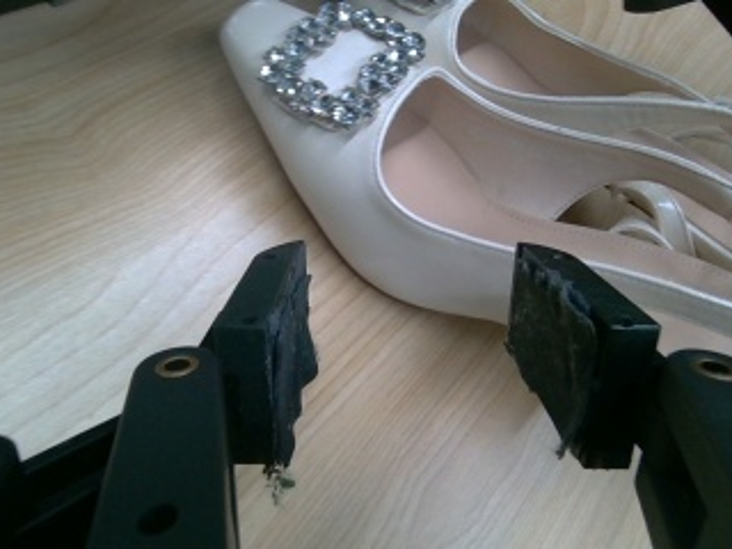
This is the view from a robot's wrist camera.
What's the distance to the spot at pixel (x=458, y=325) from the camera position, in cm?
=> 19.9 centimeters
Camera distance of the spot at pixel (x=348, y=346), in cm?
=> 17.7 centimeters
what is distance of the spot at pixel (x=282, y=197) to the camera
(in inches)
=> 7.3 inches
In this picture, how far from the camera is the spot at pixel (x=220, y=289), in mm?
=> 165 millimeters
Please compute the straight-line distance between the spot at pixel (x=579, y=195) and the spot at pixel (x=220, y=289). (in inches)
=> 5.4 inches
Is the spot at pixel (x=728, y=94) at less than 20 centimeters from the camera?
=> no
